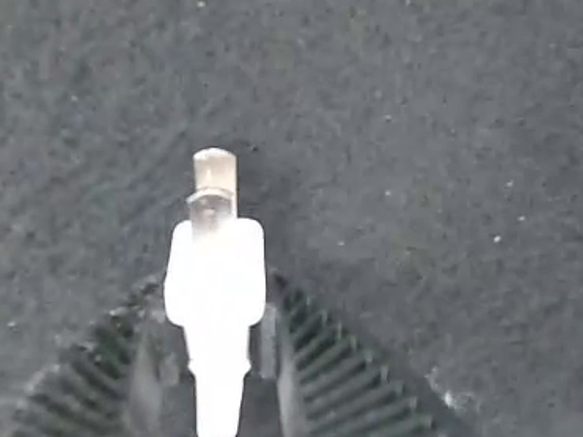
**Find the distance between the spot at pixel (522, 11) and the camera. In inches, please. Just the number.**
4.6

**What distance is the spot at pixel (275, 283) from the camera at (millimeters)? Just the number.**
122

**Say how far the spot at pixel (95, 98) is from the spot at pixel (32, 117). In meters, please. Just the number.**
0.010

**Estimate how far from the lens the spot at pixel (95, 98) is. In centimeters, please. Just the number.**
10.9

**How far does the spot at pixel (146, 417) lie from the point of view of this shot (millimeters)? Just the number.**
101

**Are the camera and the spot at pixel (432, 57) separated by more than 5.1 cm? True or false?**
True

